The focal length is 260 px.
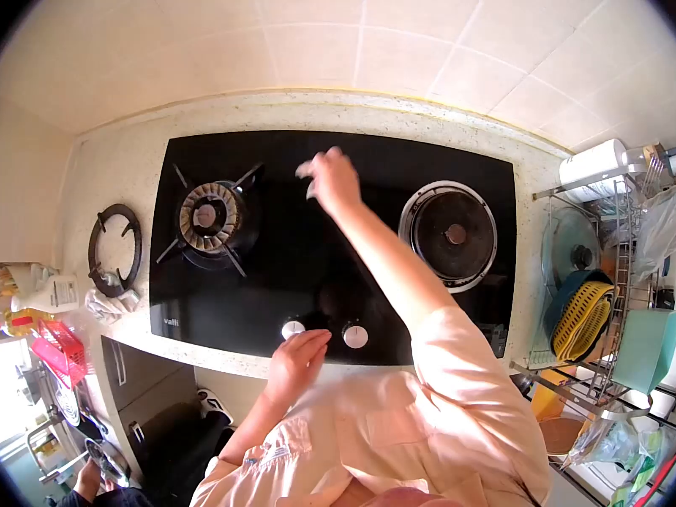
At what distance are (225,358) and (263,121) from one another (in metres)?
0.502

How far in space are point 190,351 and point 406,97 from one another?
70.2 centimetres

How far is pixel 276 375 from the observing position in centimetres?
33.8

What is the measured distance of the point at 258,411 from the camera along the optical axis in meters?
0.330

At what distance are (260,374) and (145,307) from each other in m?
0.306

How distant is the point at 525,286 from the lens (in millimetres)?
486

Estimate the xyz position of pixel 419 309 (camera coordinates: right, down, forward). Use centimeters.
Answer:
(10.0, 6.8, 30.3)

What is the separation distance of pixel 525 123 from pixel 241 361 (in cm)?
83.4

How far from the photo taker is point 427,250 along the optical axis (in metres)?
0.449

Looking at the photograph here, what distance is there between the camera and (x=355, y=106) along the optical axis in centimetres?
47.5

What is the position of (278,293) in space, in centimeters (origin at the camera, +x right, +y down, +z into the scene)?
(-27.6, 18.4, 116.7)

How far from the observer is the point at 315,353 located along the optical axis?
35.6 centimetres

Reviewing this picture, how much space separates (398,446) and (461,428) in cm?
7.2

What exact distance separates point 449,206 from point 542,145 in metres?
0.394

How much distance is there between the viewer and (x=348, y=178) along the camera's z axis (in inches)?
15.87

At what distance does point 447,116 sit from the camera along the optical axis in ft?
1.562

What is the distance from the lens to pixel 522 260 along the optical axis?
48.7 cm

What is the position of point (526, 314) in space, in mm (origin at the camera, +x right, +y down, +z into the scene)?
(450, 144, 485)
